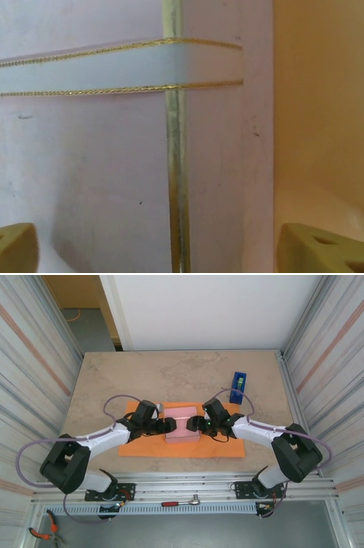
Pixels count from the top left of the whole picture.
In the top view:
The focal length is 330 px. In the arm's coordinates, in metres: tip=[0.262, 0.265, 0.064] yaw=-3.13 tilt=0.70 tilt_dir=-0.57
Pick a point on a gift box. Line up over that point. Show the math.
Gift box: pixel (42, 156)
Where the gripper would land: (158, 239)
Offset right in the image ≈ -0.028 m
Offset up in the image ≈ 0.024 m
Image right, in the arm's axes = (cos(yaw), sin(yaw)) = (cos(-3.13), sin(-3.13)) = (-1.000, -0.012)
Image up, in the arm's axes = (-sin(yaw), cos(yaw)) = (0.012, -1.000)
Move = offset right * image right + offset up * image up = -0.028 * (-1.000, -0.012) + 0.024 * (0.012, -1.000) = (0.028, -0.024) m
Goal = tip + move = (0.262, 0.265) + (0.028, -0.024) = (0.290, 0.241) m
Length of the move = sqrt(0.028^2 + (-0.024)^2) = 0.037 m
Lined up before the move (within 0.02 m)? 0.037 >= 0.02, so no
